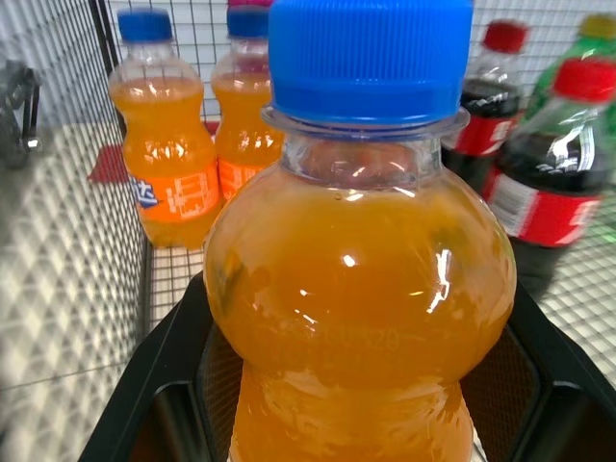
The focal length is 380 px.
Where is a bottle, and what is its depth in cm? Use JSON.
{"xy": [155, 89], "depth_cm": 24.0}
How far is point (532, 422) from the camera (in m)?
0.061
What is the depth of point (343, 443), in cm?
7.5
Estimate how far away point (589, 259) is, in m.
0.315
